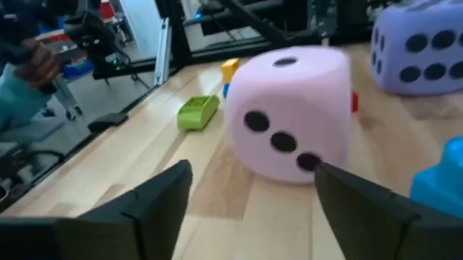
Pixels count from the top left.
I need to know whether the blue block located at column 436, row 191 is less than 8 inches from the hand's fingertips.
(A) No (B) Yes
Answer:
B
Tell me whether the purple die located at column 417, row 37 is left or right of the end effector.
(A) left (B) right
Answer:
B
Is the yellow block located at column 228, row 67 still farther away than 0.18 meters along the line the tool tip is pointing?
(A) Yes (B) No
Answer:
A
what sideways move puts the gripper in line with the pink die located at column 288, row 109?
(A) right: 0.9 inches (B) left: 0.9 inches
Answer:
A
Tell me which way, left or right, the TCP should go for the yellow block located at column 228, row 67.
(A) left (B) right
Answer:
A
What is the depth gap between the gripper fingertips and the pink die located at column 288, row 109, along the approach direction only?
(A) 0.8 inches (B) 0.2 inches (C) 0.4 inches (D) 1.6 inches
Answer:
D
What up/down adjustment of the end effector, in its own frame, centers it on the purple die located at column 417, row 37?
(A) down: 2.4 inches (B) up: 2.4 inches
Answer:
B
